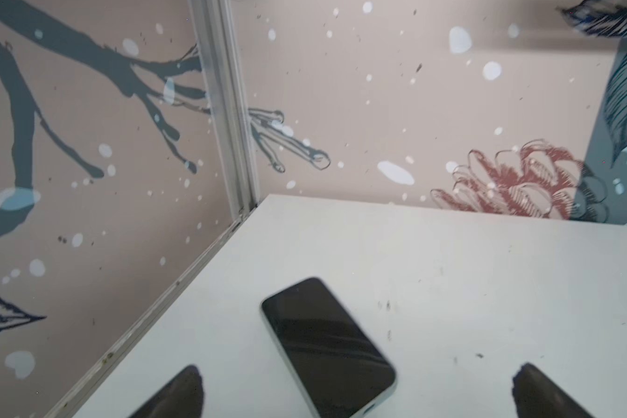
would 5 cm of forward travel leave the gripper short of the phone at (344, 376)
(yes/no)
yes
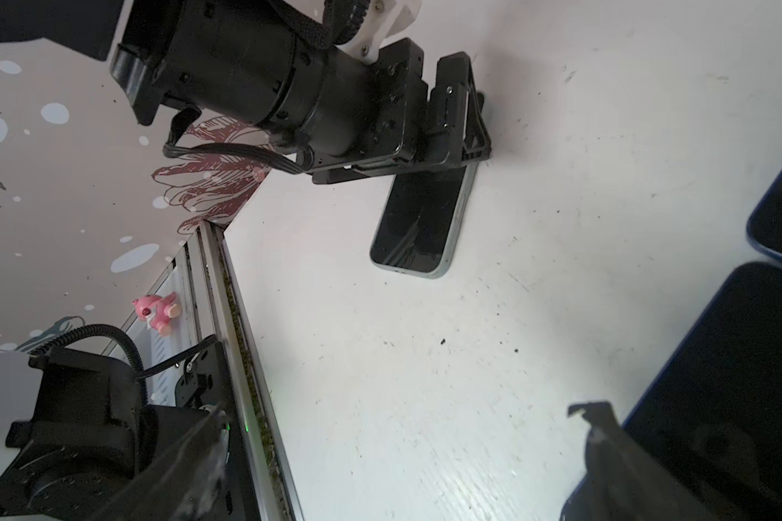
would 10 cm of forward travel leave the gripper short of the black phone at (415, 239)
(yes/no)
yes
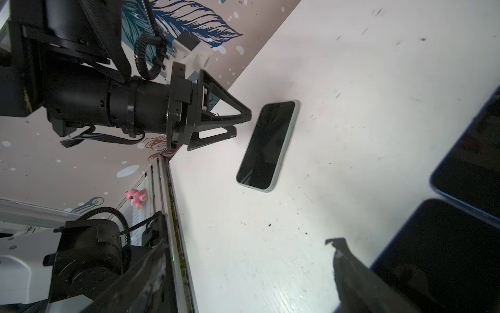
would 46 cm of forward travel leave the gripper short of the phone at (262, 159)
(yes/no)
no
